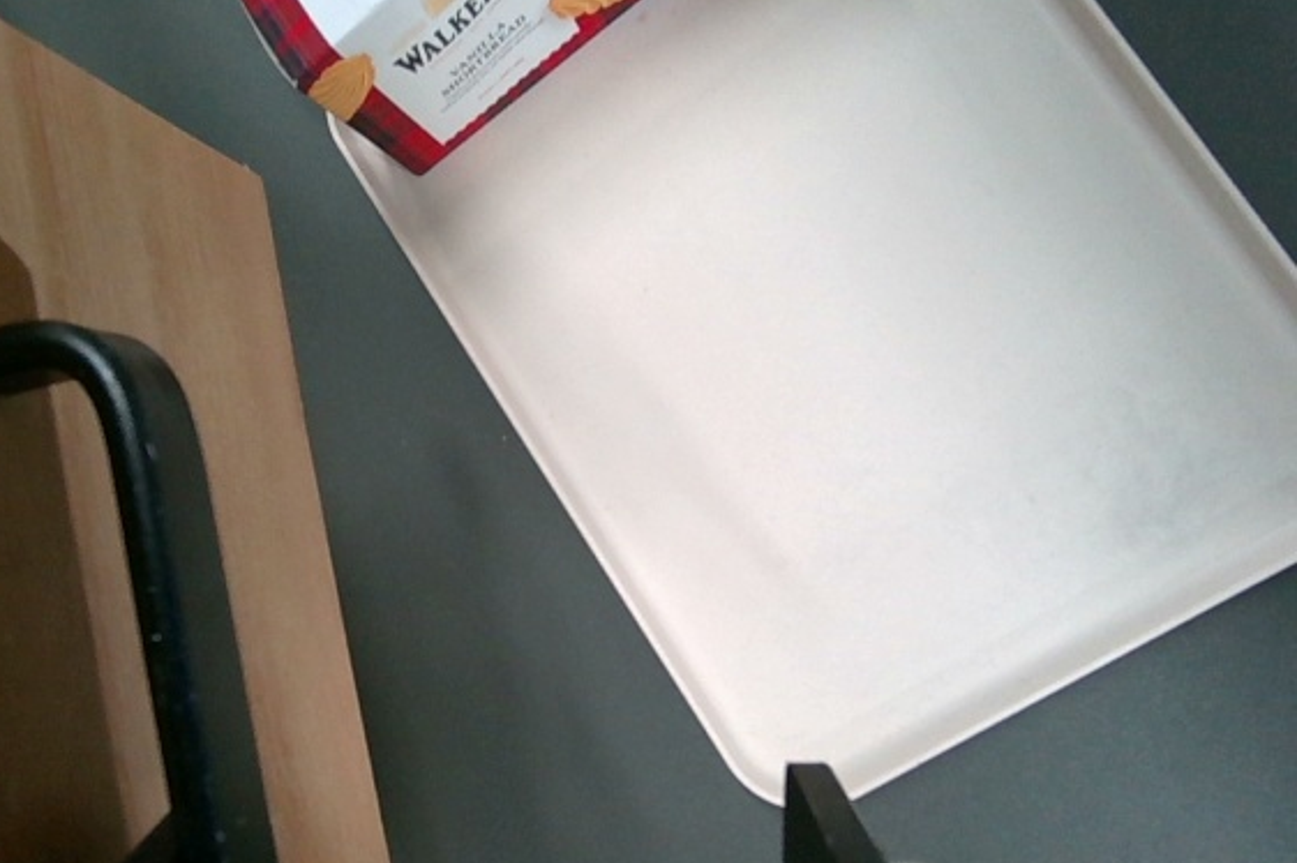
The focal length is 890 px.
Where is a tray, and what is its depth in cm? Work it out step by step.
Pixel: (859, 289)
Endpoints: (564, 500), (1177, 115)
Span in the image = sqrt((1177 - 564)**2 + (500 - 115)**2) = 724 px
Actual span ~ 27.1 cm
Depth = focal length * actual span / span in the image = 890 * 27.1 / 724 = 33.3 cm
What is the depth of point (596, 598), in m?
0.39
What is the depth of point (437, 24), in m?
0.31
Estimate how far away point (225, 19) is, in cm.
41.5
